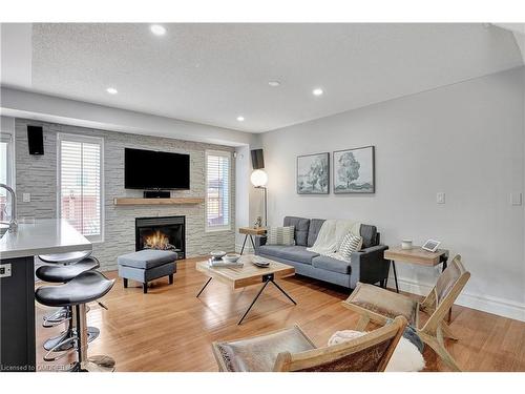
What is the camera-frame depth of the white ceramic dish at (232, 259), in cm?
330.7
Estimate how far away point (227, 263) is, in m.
3.197
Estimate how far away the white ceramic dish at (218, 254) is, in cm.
337.1
